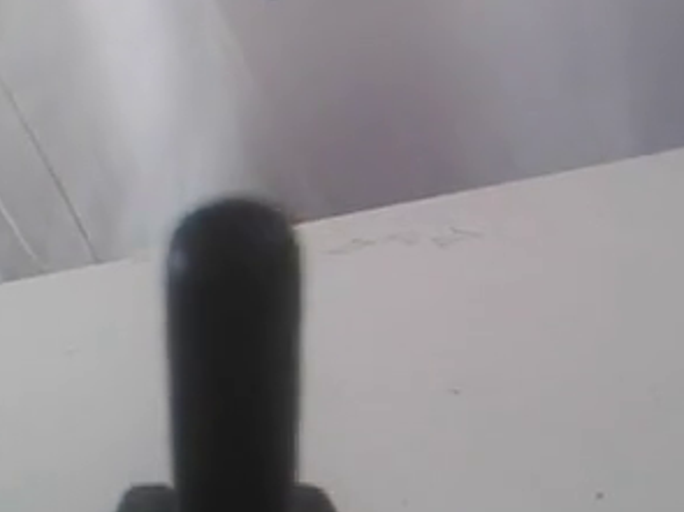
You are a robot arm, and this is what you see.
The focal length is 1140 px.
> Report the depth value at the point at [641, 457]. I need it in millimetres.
402 millimetres
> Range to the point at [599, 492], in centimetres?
39.6 centimetres
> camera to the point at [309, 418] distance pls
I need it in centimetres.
47.1 centimetres
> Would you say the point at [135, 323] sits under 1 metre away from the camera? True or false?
true
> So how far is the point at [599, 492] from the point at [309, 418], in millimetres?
125 millimetres
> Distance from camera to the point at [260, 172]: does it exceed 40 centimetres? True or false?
true
